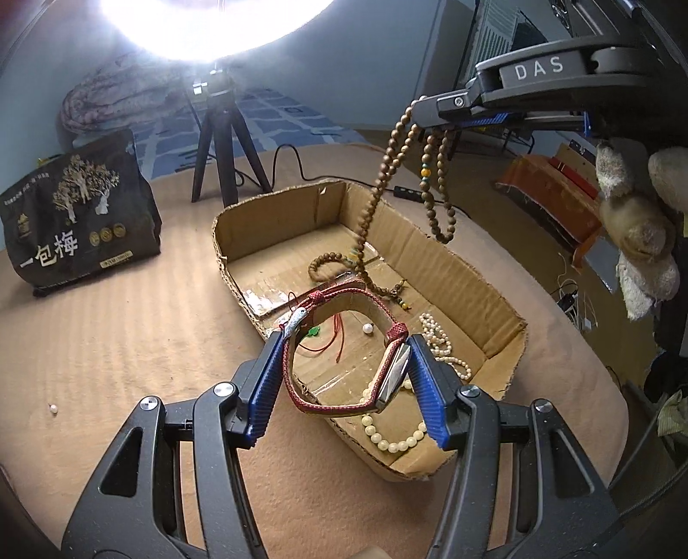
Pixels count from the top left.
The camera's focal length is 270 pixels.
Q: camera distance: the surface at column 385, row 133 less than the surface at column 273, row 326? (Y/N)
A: N
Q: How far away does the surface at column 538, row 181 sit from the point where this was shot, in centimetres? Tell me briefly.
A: Approximately 117.9 centimetres.
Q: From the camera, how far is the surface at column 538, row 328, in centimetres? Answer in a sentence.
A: It's roughly 27.3 centimetres from the lens.
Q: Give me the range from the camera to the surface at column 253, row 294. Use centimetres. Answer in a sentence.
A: It's about 23.7 centimetres away.
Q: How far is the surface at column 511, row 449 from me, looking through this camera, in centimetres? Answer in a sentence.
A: It's roughly 16.6 centimetres from the lens.
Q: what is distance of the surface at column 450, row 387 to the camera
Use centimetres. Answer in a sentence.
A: I'd say 7.7 centimetres.
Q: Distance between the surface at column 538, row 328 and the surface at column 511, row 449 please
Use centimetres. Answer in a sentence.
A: I get 17.1 centimetres.
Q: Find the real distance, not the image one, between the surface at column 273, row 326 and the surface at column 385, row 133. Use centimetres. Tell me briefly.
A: Roughly 198.7 centimetres in a straight line.
